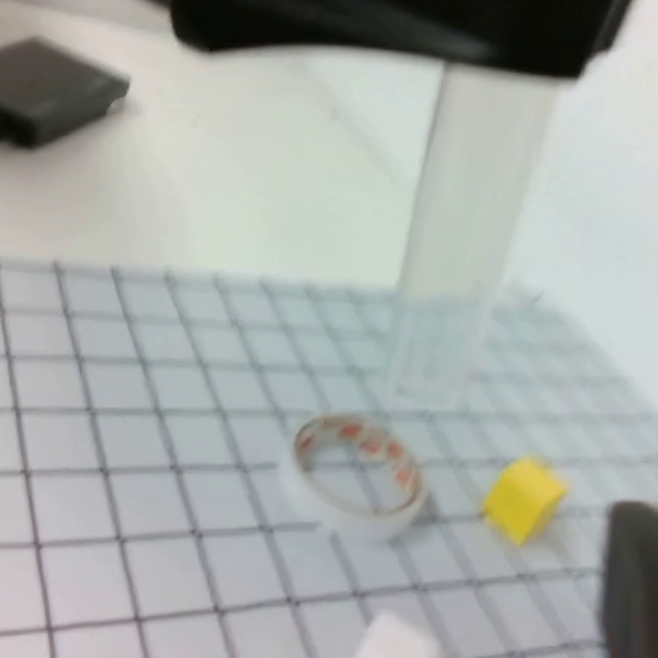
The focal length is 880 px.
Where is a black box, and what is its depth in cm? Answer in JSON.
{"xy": [29, 88], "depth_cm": 77.7}
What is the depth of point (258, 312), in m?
0.657
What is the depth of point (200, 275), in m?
0.671
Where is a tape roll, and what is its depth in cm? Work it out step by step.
Pixel: (354, 473)
Opposite edges: (292, 444), (421, 509)
Apparent size = sqrt((421 - 292)^2 + (509 - 444)^2) = 144 px
True size ≈ 8.5 cm
Distance = focal length * true size / apparent size = 880 * 8.5 / 144 = 51.9 cm
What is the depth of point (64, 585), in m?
0.410
